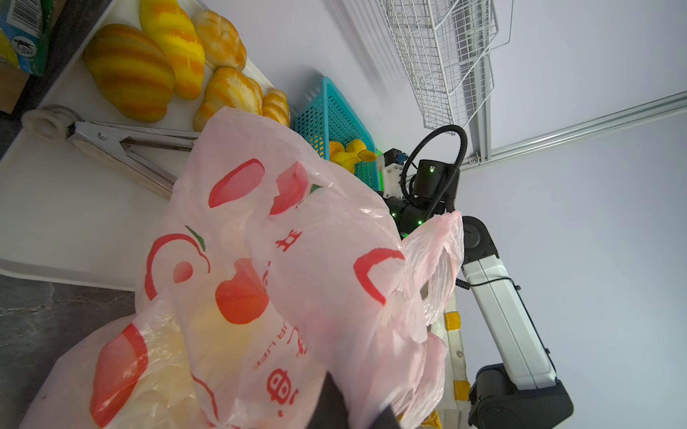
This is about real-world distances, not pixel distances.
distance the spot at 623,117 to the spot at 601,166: 13.5cm.
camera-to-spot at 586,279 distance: 65.8cm.
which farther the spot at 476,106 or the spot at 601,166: The spot at 601,166.
